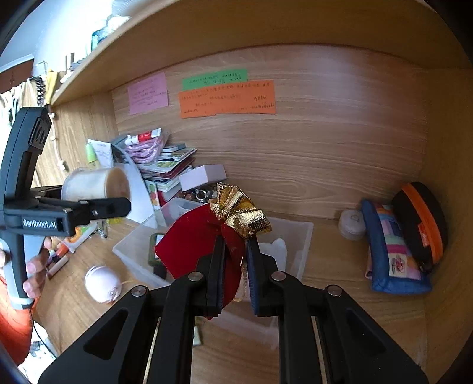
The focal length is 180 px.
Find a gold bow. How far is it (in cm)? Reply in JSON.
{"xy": [233, 207], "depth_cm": 11.6}
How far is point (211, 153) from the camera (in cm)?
39.6
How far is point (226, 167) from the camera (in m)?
0.399
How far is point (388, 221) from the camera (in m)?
0.224
